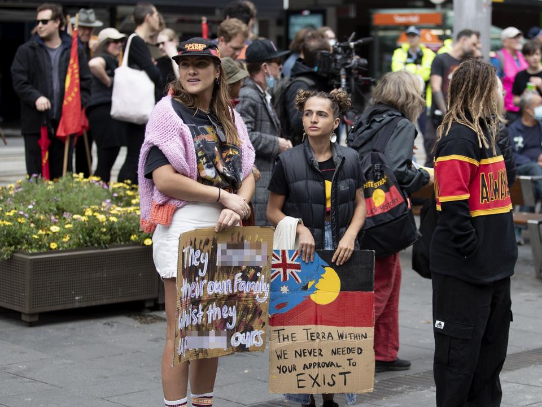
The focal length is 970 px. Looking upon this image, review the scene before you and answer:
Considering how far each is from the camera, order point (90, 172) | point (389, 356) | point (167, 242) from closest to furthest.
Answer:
point (167, 242) → point (389, 356) → point (90, 172)

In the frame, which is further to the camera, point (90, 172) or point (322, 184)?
point (90, 172)

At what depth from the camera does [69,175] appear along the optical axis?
30.3 feet

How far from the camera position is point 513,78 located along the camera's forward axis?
14.1 meters

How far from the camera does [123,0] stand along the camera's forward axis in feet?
67.6

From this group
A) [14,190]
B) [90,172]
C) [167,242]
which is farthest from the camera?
[90,172]

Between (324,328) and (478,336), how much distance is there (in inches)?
29.6

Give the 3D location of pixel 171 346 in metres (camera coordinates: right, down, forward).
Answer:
(-0.46, 0.66, 4.45)

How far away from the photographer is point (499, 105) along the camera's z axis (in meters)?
6.49

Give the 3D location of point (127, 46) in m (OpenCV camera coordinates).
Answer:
(-1.44, -1.59, 9.75)

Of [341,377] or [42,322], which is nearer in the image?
[341,377]

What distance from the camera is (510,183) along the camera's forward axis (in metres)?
7.06

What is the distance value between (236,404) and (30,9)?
17.6m

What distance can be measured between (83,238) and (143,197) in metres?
2.71

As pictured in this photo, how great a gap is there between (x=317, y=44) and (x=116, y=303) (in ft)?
9.18

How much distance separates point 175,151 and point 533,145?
7.82 m

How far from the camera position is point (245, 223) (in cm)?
465

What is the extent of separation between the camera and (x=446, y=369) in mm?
4576

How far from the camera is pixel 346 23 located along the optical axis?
30973 millimetres

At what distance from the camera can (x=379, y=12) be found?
29381 mm

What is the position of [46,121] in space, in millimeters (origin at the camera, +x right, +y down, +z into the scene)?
(-2387, -871, 10254)

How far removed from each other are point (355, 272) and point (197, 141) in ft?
3.59
